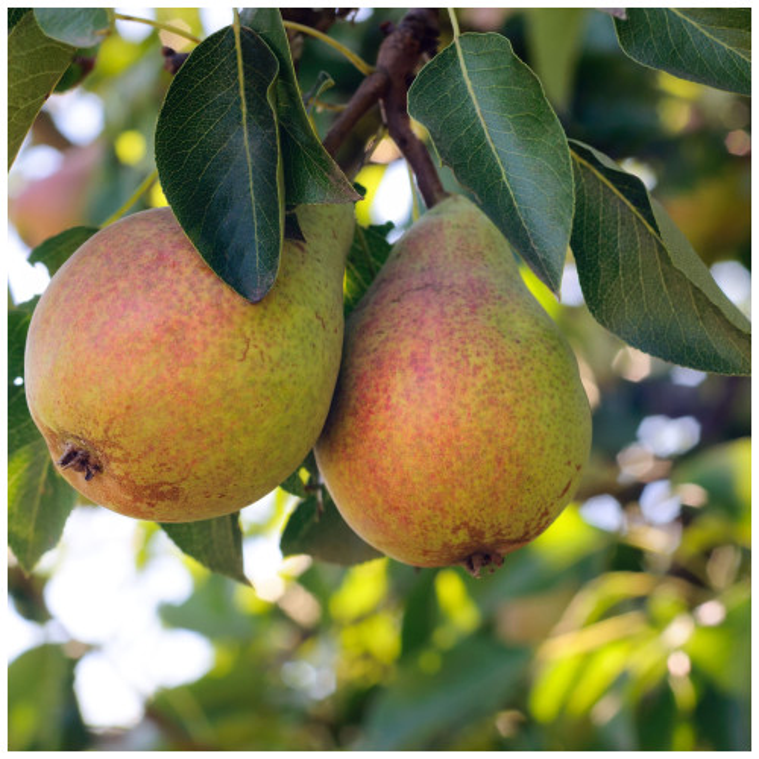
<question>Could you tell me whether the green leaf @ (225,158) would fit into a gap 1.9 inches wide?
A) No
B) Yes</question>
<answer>B)</answer>
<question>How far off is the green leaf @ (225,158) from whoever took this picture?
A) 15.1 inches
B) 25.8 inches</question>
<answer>A)</answer>
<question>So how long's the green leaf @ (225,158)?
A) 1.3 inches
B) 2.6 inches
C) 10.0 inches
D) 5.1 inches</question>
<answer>B)</answer>
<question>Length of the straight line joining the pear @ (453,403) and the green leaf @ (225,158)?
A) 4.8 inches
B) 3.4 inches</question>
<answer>B)</answer>
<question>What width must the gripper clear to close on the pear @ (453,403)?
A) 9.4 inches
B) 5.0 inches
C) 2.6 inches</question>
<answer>C)</answer>
